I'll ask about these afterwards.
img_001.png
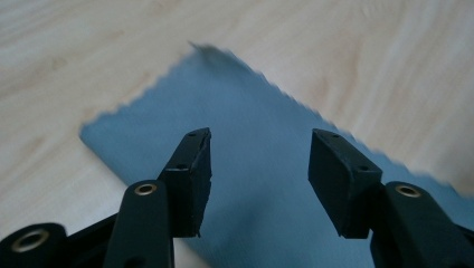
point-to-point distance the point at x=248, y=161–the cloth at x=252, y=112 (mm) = 38
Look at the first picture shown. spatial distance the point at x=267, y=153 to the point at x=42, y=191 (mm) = 139
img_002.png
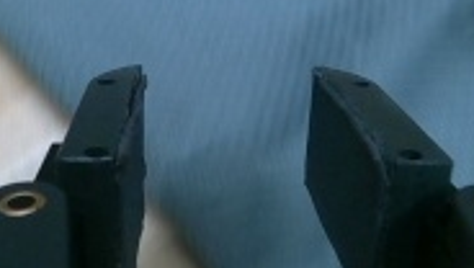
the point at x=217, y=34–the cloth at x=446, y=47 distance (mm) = 53
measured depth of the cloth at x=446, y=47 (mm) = 134
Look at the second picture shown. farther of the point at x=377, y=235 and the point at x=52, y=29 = point at x=52, y=29
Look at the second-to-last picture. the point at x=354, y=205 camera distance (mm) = 69
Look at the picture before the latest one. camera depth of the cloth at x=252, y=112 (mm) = 175
